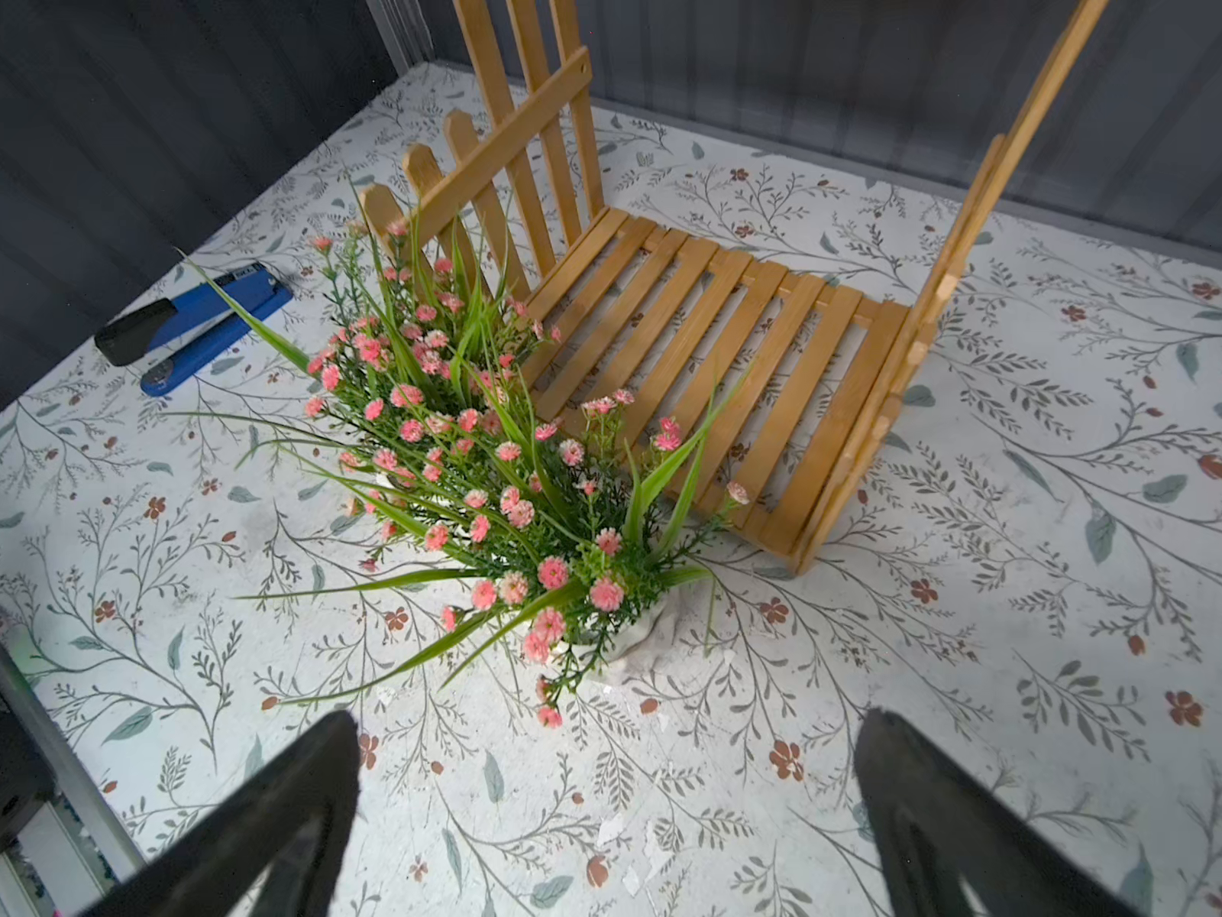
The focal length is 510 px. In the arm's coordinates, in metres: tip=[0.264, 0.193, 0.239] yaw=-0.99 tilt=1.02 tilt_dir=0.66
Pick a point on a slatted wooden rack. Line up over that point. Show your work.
Slatted wooden rack: pixel (632, 265)
Spot straight below the gripper: (673, 777)
Offset right in the picture ~ -0.021 m
Offset up in the picture ~ 0.373 m
Picture right, in the arm's axes = (cos(yaw), sin(yaw)) = (cos(-0.99), sin(-0.99)) = (0.549, -0.836)
Picture up, in the arm's axes = (-sin(yaw), cos(yaw)) = (0.836, 0.549)
Move = offset right * picture right + offset up * picture up = -0.021 * (0.549, -0.836) + 0.373 * (0.836, 0.549) = (0.300, 0.222) m
Target = tip + move = (0.264, 0.193) + (0.300, 0.222) = (0.564, 0.415) m
Distance to move = sqrt(0.300**2 + 0.222**2) = 0.373 m
Lined up to begin with (within 0.02 m)? 0.373 >= 0.02, so no
